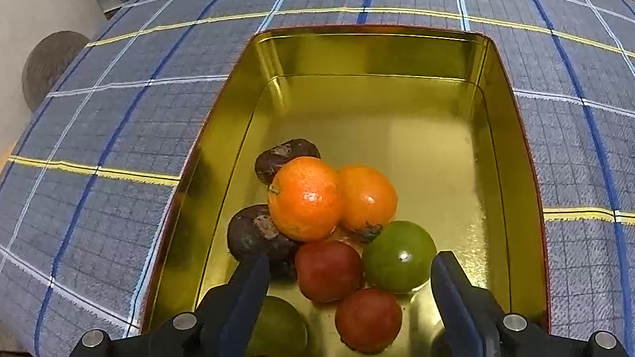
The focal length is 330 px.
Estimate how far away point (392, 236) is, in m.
0.151
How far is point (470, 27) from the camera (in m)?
0.294
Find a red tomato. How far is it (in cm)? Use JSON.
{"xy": [369, 317], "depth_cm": 13.6}
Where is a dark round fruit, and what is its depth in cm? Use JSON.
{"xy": [270, 161], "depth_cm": 18.6}
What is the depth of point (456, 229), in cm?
18.3
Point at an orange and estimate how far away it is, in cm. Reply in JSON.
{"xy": [306, 204], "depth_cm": 14.5}
